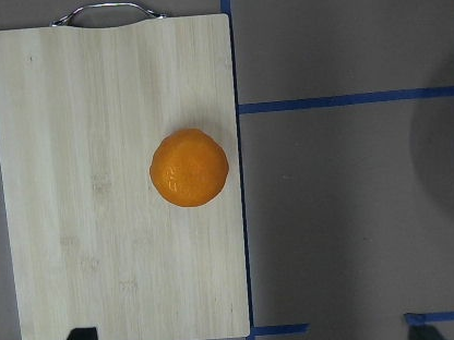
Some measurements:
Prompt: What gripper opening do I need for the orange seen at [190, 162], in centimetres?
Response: Just about 6.9 cm.

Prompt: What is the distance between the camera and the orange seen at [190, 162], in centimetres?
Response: About 44.5 cm.

